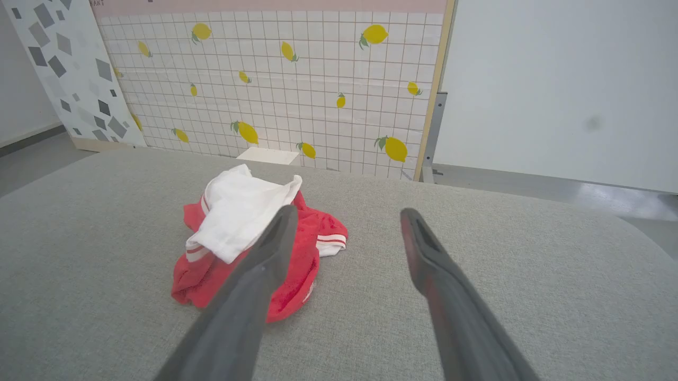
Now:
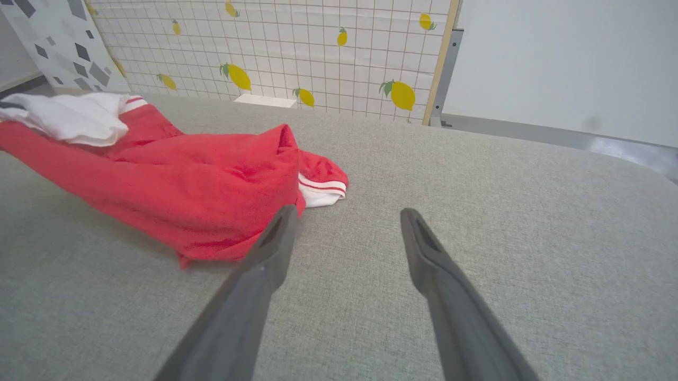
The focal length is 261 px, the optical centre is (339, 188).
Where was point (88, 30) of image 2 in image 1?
[112, 90]
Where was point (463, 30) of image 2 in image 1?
[447, 93]
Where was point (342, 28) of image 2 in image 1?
[341, 94]
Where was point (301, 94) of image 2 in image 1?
[304, 147]
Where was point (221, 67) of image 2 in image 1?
[232, 124]
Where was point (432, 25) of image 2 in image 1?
[419, 91]
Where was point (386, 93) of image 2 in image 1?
[381, 147]
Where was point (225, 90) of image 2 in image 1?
[234, 143]
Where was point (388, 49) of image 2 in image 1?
[381, 110]
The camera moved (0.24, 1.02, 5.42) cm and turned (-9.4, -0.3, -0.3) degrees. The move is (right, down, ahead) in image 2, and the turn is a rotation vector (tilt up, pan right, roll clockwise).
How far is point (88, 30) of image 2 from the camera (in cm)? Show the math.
In image 1: (112, 90)
Lens distortion: too large to triangulate
Depth by eye ≈ 96.5 cm
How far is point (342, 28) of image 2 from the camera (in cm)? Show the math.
In image 1: (341, 94)
Lens distortion: small
Corrected for the turn = (341, 94) rotated by (9.4, 0.3, 0.3) degrees = (343, 42)
Disparity in y = 42 - 28 = 14 px
Pixels from centre = 42 - 188 = -146 px
Depth = (focal length × move down - pixels from centre × move ahead) / disparity = (261 × 1.02 - (-146) × 5.42) / 14 = (266.22 - (-791.32)) / 14 = 1057.54 / 14 = 75.5 cm
